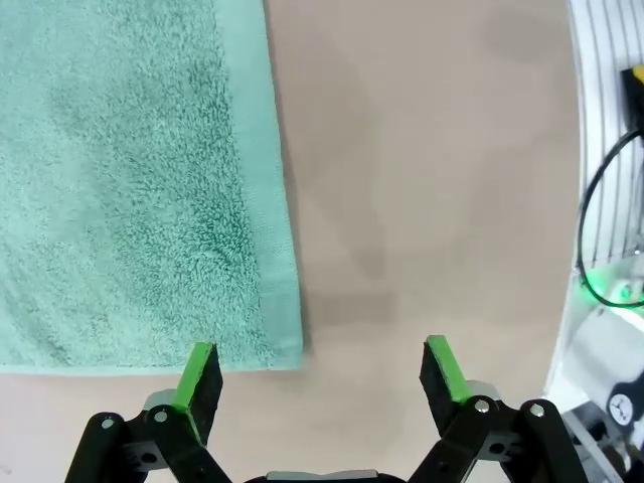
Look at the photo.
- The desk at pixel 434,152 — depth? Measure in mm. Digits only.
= 146
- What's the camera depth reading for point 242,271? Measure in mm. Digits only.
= 158
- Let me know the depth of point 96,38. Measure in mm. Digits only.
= 115
